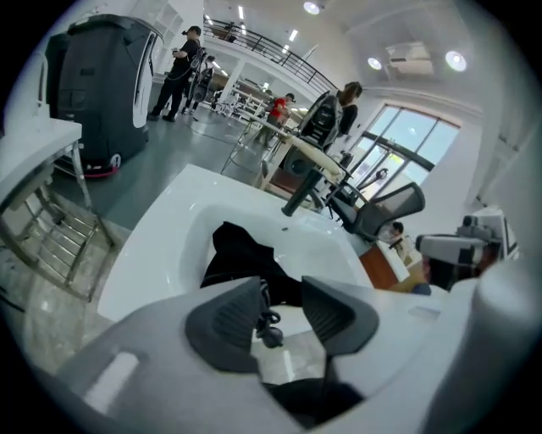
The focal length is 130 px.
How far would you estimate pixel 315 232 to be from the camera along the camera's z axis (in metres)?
0.479

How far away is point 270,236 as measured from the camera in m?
0.432

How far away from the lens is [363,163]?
4.309 m

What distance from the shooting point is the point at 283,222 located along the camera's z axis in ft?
1.371

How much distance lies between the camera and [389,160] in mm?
3437

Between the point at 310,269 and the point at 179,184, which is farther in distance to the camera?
the point at 310,269

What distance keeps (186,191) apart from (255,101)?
5970 millimetres

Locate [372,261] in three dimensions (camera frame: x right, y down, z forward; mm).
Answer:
(897, 436, 1006)

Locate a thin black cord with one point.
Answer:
[268, 325]

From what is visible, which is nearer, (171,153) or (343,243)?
(343,243)

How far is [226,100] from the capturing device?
143.34 inches

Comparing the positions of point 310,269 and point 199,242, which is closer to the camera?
point 199,242

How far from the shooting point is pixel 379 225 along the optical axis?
3.362ft

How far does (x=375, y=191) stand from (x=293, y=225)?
15.566ft

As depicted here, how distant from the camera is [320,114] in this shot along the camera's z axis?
3.042 feet

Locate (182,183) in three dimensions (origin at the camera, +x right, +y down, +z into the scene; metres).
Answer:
(-0.244, -0.083, 0.283)

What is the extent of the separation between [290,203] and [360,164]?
18.290 feet

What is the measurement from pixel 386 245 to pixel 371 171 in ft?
13.615
